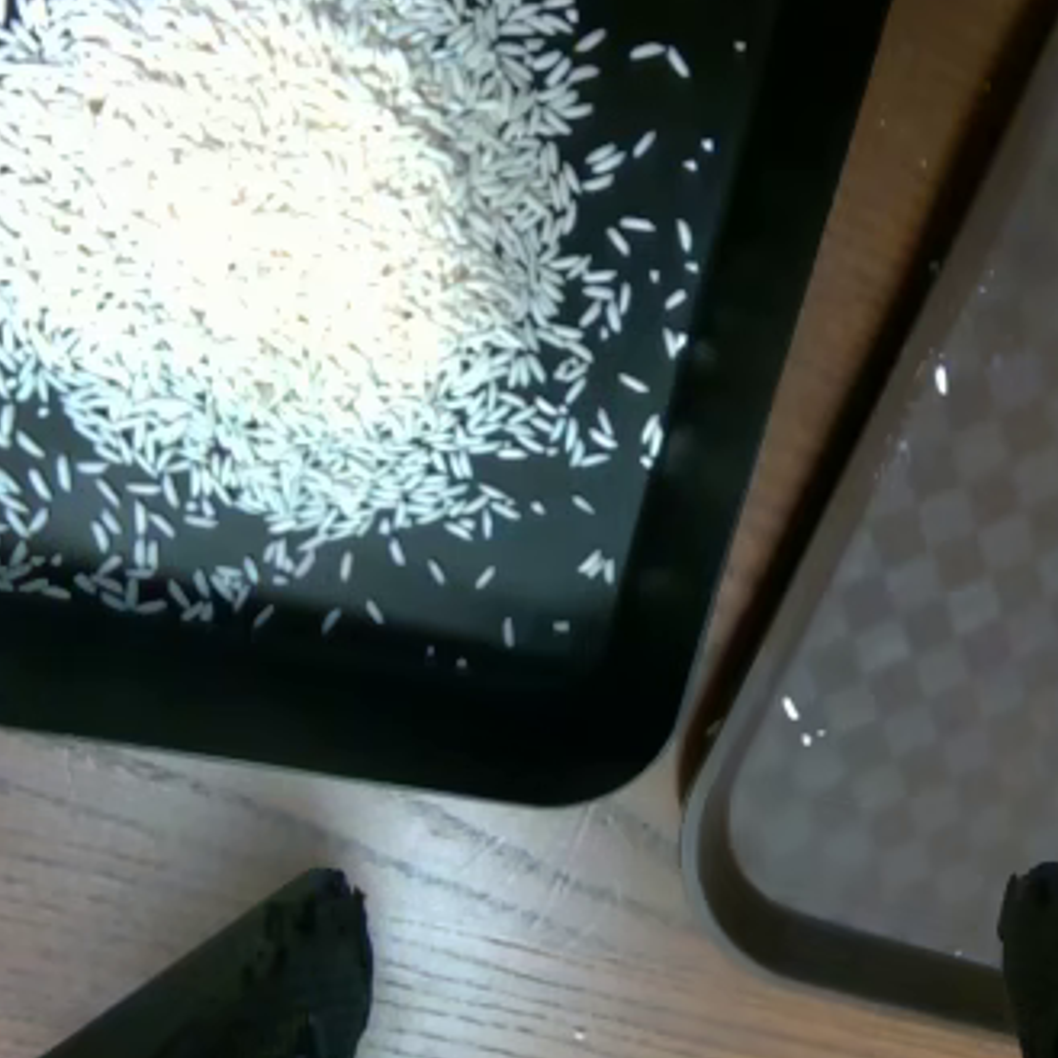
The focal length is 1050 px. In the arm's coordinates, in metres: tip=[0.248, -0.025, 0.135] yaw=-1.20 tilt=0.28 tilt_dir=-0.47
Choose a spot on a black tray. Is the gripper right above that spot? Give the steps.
Black tray: at (535, 725)
Where the gripper would land: (537, 534)
Gap right in the image ≈ -0.002 m
Gap up in the image ≈ -0.042 m
Image right, in the arm's axes = (cos(yaw), sin(yaw)) = (cos(-1.20), sin(-1.20)) = (0.362, -0.932)
Image up, in the arm's axes = (-sin(yaw), cos(yaw)) = (0.932, 0.362)
Move = gap right · image right + gap up · image up = -0.002 · (0.362, -0.932) + (-0.042) · (0.932, 0.362) = (-0.040, -0.013) m
New position = tip + move = (0.248, -0.025) + (-0.040, -0.013) = (0.208, -0.038) m
Length of the move = √((-0.040)² + (-0.013)²) = 0.042 m
Lined up (within 0.02 m)? 0.042 ≥ 0.02, so no
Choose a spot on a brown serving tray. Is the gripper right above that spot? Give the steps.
Brown serving tray: at (995, 715)
Where the gripper would land: (537, 534)
Gap right in the image ≈ 0.115 m
Gap up in the image ≈ -0.053 m
Image right, in the arm's axes = (cos(yaw), sin(yaw)) = (cos(-1.20), sin(-1.20)) = (0.362, -0.932)
Image up, in the arm's axes = (-sin(yaw), cos(yaw)) = (0.932, 0.362)
Move = gap right · image right + gap up · image up = 0.115 · (0.362, -0.932) + (-0.053) · (0.932, 0.362) = (-0.008, -0.126) m
New position = tip + move = (0.248, -0.025) + (-0.008, -0.126) = (0.240, -0.151) m
Length of the move = √((-0.008)² + (-0.126)²) = 0.126 m
Lined up (within 0.02 m)? 0.126 ≥ 0.02, so no
